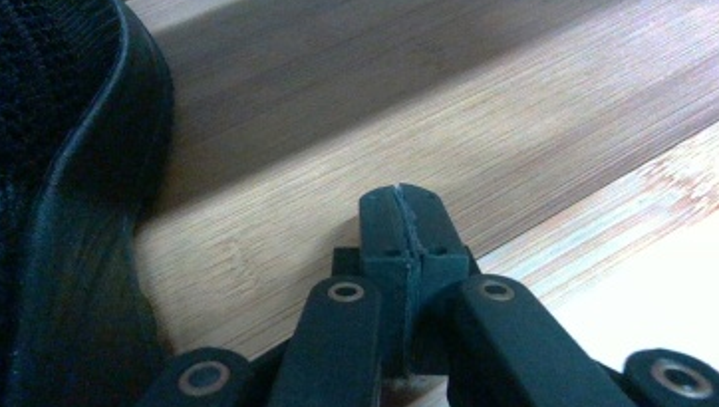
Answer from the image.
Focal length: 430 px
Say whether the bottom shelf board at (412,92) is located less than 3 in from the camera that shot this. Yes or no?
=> No
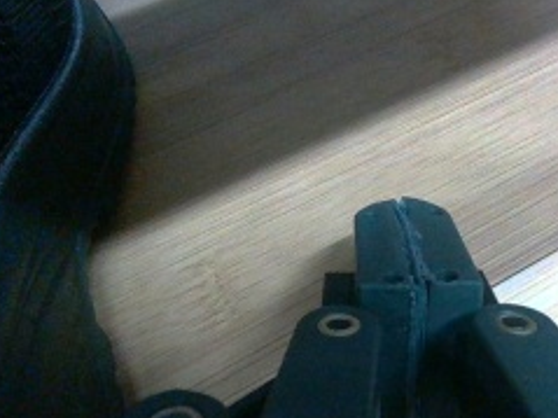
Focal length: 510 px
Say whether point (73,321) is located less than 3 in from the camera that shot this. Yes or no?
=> No
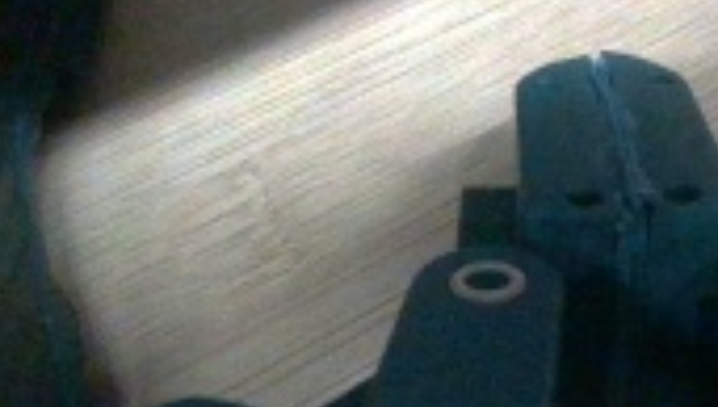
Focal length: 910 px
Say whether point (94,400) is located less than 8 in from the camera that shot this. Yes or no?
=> Yes
